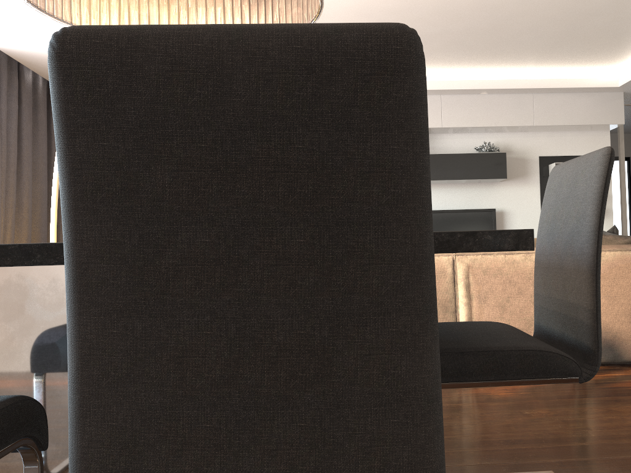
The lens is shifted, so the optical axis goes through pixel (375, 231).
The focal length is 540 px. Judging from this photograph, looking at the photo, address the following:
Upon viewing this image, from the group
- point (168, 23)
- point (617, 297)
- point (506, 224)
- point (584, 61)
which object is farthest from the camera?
point (506, 224)

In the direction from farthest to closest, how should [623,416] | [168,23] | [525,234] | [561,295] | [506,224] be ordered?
[506,224] > [623,416] > [168,23] > [561,295] > [525,234]

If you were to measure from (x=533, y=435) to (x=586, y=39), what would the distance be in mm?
4543

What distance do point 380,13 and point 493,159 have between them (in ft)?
8.57

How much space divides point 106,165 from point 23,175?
228 inches

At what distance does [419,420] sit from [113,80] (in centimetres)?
46

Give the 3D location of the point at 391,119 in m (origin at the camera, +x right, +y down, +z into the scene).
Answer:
(0.02, -0.11, 0.55)

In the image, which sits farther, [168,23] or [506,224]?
[506,224]

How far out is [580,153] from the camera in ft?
23.1

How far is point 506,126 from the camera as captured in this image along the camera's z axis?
6.63m

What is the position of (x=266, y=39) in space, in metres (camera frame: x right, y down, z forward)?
(-0.10, -0.19, 0.52)

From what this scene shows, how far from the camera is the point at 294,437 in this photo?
568 mm

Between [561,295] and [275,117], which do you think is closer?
[275,117]

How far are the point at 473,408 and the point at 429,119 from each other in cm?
472

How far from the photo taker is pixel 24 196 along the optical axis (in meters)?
5.36

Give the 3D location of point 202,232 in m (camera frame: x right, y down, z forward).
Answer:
(-0.18, 0.00, 0.55)

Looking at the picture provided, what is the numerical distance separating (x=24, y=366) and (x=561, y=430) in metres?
1.80

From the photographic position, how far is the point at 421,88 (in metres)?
0.55

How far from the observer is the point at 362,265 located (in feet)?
1.86

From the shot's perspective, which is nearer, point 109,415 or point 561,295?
point 109,415

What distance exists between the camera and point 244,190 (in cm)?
55

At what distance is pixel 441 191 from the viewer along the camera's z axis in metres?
6.95

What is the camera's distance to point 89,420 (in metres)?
0.56
